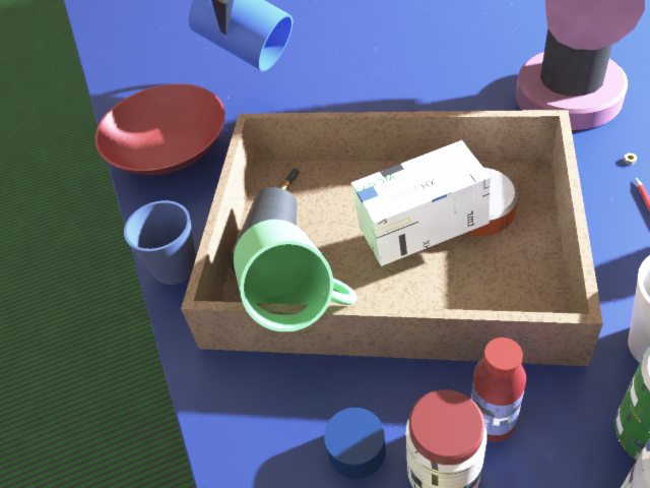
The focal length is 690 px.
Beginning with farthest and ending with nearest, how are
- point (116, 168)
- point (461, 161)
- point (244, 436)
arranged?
point (116, 168) > point (461, 161) > point (244, 436)

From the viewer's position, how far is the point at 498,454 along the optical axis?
0.64 m

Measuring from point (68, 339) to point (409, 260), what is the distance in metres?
1.37

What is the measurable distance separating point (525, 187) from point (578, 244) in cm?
16.6

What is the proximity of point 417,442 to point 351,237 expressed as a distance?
12.69 inches

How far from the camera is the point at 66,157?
238.0cm

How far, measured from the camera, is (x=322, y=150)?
0.90 m

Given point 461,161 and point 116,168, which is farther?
point 116,168

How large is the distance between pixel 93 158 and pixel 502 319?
1996 mm

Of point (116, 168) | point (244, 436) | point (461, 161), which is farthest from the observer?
point (116, 168)

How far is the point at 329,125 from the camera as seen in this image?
865mm

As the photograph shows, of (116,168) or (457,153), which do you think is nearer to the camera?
(457,153)

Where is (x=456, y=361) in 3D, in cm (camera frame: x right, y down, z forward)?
(13.3, 11.9, 70.5)

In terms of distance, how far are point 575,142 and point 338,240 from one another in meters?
0.34

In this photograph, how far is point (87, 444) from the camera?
65.96 inches

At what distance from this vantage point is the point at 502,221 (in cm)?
78.4

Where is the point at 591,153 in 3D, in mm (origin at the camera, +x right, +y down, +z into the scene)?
(335, -114, 873)

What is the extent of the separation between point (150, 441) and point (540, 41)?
1.24 meters

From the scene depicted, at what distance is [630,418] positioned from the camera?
1.956 feet

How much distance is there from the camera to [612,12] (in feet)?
2.56

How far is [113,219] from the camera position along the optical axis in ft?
7.09

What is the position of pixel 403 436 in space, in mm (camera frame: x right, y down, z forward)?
(75, 183, 659)
